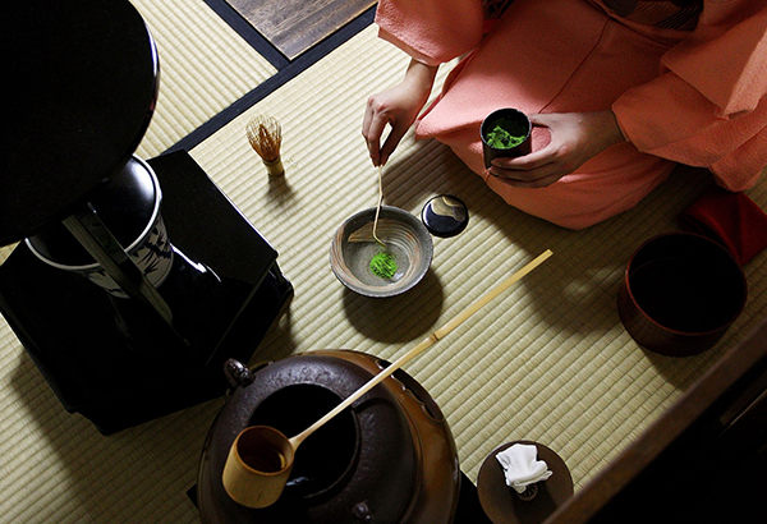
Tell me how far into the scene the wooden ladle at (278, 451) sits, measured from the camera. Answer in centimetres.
80.5
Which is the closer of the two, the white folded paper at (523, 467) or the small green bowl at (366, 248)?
white folded paper
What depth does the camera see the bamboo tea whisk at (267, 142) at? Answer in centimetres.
117.1
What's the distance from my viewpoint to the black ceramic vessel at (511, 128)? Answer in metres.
1.045
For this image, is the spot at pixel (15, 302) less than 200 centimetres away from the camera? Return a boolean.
True
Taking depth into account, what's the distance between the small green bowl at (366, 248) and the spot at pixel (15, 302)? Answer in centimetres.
42.5
